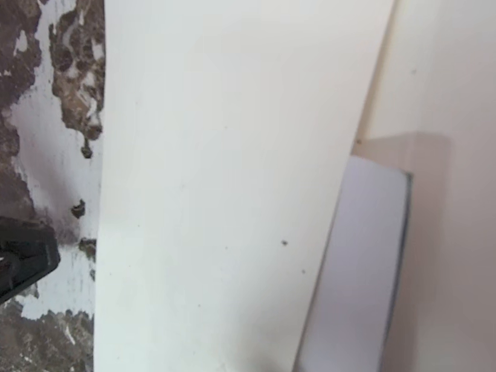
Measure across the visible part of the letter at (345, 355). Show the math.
Real size ~ 2.2 cm
Opposite edges: (299, 348), (380, 361)
Size in the image = sqrt((380 - 299)**2 + (361 - 348)**2) = 82 px
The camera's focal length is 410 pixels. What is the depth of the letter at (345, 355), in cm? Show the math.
Depth = focal length * real size / size in the image = 410 * 2.2 / 82 = 11.0 cm
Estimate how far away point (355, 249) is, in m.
0.104
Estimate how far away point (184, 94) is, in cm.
12.8
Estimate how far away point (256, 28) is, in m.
0.112
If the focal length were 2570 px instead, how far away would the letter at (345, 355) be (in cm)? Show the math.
Depth = focal length * real size / size in the image = 2570 * 2.2 / 82 = 69.0 cm
